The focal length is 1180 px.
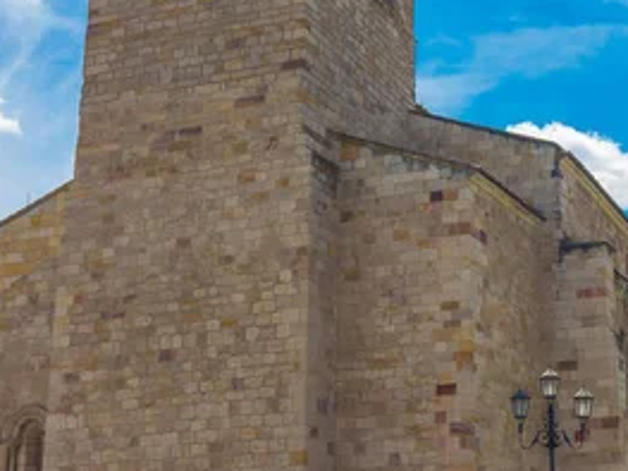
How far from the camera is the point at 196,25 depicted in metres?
21.1

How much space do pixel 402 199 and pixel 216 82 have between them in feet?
12.8

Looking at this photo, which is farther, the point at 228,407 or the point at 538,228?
the point at 538,228

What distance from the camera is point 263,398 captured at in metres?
18.6

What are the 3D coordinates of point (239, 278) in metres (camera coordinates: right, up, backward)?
(-1.18, -0.69, -19.36)

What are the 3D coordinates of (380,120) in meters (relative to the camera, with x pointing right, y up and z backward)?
(1.28, 2.20, -22.56)

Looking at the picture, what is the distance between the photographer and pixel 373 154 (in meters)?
19.9

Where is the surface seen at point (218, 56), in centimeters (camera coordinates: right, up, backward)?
(-164, 311, -2075)

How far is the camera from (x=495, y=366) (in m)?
19.5

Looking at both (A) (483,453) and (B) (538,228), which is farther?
(B) (538,228)

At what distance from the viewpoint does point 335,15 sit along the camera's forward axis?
2114 cm

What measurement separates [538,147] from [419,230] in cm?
463

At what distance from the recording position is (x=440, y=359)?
18.5 m

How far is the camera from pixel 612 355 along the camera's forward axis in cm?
2120

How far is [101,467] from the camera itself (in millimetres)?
19728

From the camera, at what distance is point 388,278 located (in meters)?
19.3

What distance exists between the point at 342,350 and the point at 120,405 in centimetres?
374

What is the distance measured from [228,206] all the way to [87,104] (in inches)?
152

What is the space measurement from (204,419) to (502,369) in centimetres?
501

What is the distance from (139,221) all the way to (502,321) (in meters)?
6.44
